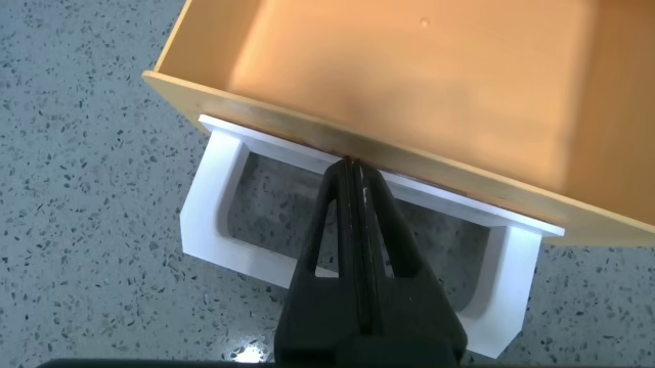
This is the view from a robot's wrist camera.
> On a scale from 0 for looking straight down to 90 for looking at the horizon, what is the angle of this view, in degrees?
12
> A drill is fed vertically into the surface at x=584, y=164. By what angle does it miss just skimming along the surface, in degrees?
13
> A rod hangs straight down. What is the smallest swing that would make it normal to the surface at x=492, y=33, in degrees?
6
